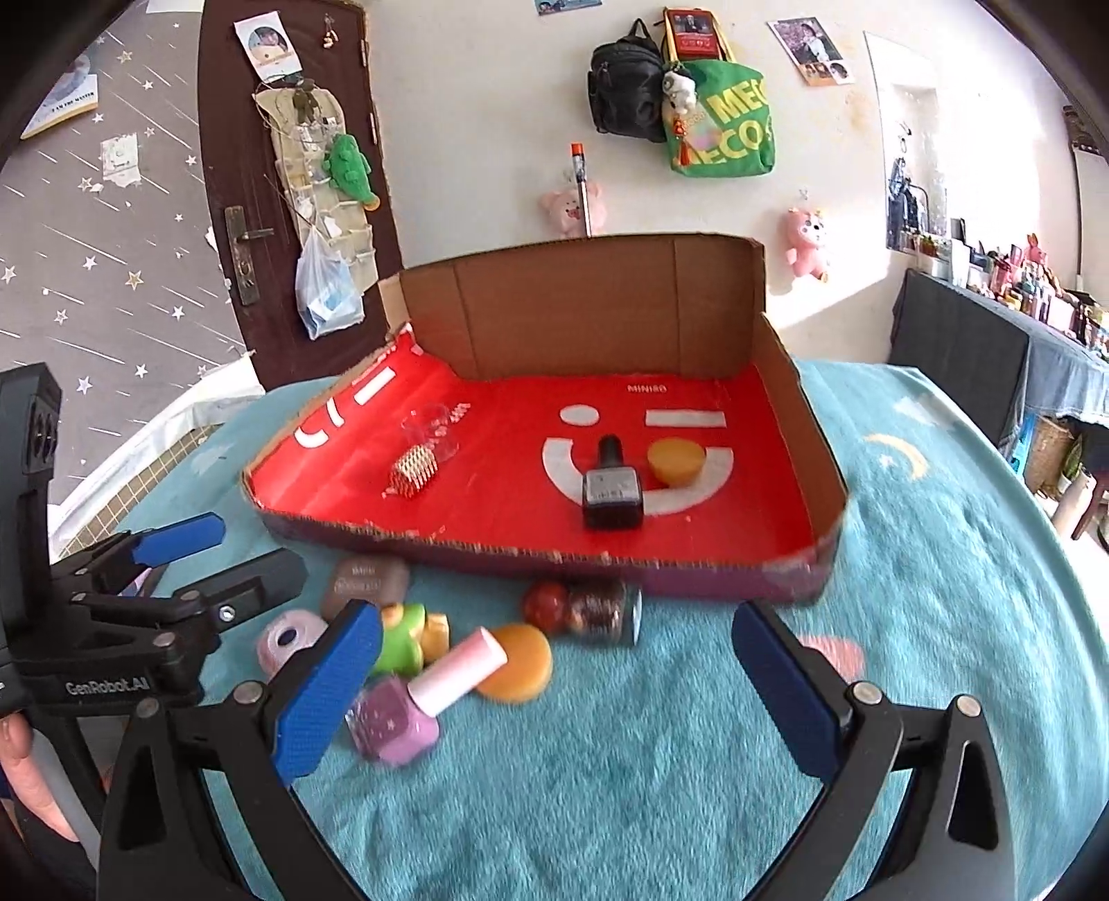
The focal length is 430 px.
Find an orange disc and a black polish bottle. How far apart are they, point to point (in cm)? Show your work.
Orange disc: pixel (517, 660), depth ~ 16.6 cm
Black polish bottle: pixel (612, 488), depth ~ 23.9 cm
Gap across the image ~ 8.6 cm
Depth gap = 23.9 - 16.6 = 7.3 cm
Total distance = sqrt(gap across the image**2 + depth gap**2) = sqrt(8.6**2 + 7.3**2) = 11.3 cm
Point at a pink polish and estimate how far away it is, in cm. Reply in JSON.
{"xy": [416, 705], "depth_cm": 14.9}
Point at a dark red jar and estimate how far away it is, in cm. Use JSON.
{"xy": [588, 615], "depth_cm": 18.1}
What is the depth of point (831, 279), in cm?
110.0
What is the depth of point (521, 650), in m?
0.17
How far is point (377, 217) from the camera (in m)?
1.16
